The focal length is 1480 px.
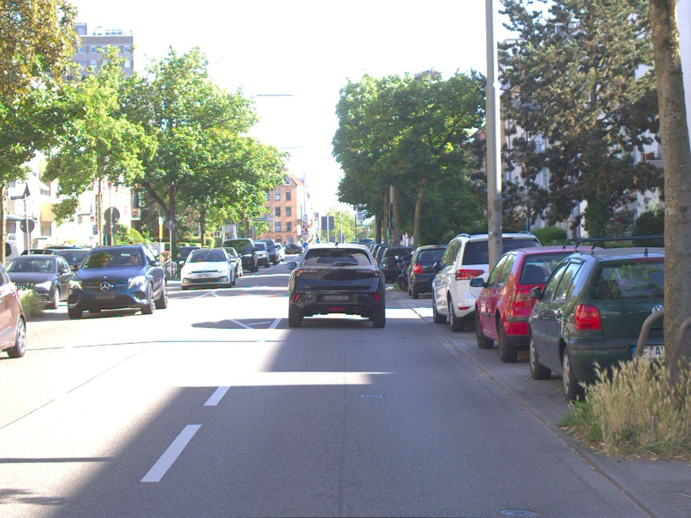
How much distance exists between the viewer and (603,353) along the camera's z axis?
13188 millimetres

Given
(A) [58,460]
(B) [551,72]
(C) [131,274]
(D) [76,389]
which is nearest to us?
(A) [58,460]

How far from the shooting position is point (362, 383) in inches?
650

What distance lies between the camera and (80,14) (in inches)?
1109

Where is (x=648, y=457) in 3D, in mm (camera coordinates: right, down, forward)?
(2114, 1378, 10315)

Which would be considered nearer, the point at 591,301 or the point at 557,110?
the point at 591,301

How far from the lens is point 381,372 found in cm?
1767

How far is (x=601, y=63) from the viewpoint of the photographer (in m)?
48.9

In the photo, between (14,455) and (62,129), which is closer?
(14,455)

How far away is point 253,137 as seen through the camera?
7433 cm

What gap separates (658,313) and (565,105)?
35962mm

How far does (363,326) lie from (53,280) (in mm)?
13515

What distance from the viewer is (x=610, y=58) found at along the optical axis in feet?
156

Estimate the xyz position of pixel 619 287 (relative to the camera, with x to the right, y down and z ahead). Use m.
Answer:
(2.54, 0.27, 13.71)

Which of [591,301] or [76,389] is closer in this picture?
[591,301]

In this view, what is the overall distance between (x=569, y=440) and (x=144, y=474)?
352cm

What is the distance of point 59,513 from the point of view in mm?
8472

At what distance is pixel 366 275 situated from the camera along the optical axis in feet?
85.7

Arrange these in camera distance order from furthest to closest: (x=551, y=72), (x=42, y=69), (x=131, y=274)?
(x=551, y=72), (x=131, y=274), (x=42, y=69)

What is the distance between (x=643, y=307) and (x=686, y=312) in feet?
7.69

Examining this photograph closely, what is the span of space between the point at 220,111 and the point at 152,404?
2489 inches

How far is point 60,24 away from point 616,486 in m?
19.0

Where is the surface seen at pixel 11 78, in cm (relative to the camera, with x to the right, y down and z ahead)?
(-690, -371, 3066)
